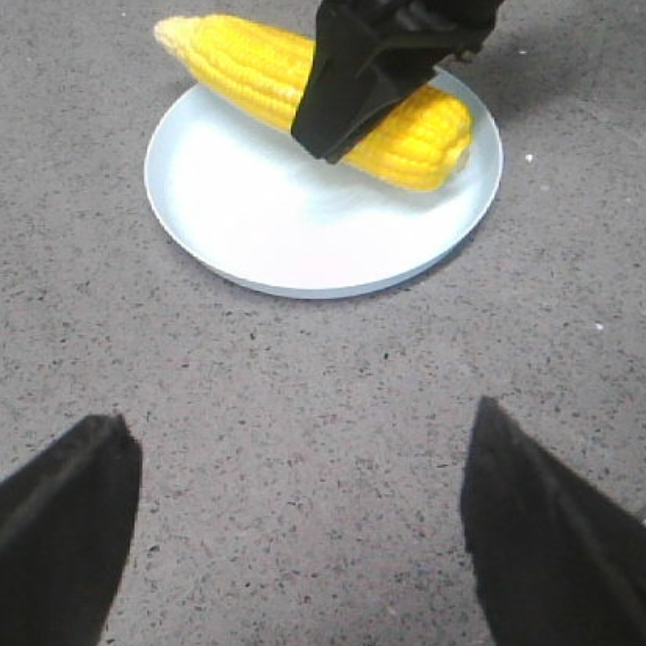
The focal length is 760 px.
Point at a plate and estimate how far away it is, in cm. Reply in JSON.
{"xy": [288, 222], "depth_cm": 39.0}
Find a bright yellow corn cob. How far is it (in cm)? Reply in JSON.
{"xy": [257, 64], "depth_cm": 39.3}
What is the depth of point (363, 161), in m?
0.371
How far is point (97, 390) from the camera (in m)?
0.342
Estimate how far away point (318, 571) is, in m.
0.287
